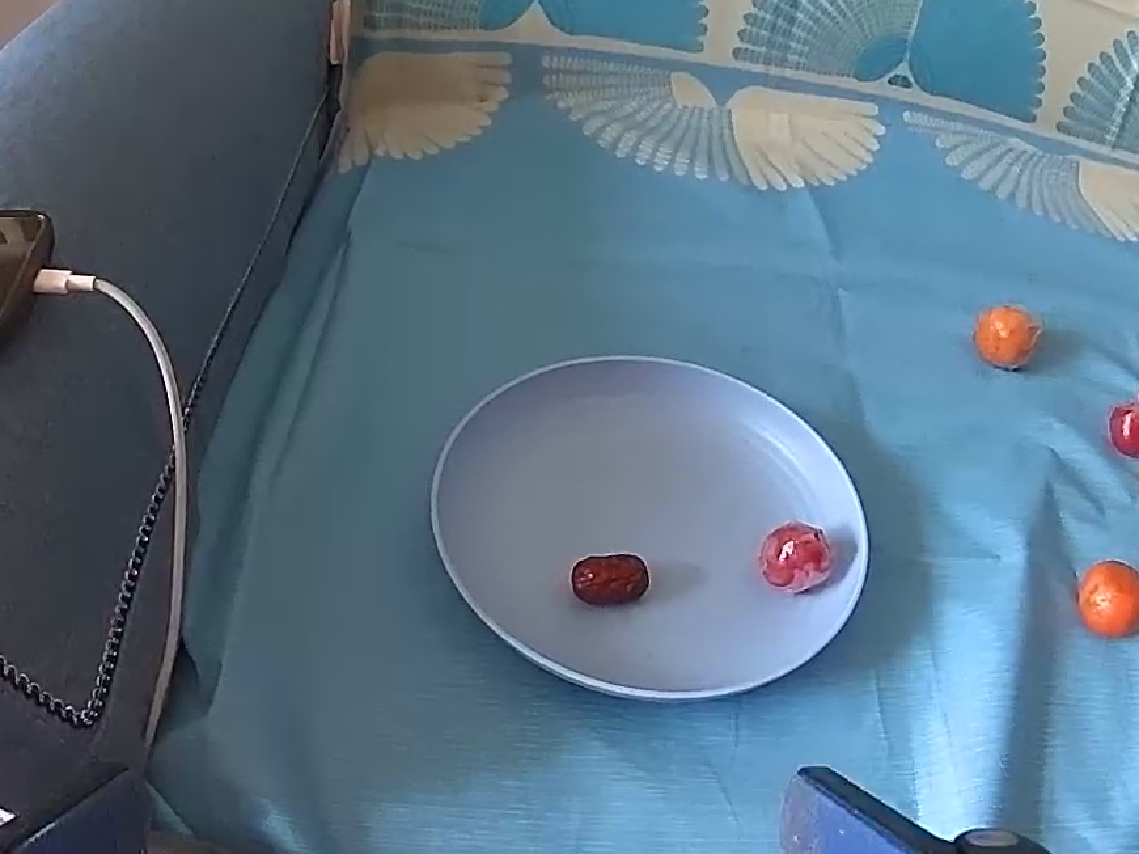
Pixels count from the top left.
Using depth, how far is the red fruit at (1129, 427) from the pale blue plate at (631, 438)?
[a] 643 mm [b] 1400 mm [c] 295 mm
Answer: [c] 295 mm
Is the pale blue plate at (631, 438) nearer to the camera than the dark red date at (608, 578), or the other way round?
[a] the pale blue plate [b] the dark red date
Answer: [b] the dark red date
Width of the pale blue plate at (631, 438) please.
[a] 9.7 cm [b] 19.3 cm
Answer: [b] 19.3 cm
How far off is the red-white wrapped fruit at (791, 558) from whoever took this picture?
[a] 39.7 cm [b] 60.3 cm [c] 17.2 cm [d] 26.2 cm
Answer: [a] 39.7 cm
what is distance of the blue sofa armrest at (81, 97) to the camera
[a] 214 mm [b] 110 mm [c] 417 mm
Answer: [c] 417 mm
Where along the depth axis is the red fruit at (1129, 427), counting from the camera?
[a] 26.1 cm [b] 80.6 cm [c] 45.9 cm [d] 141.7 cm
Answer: [c] 45.9 cm
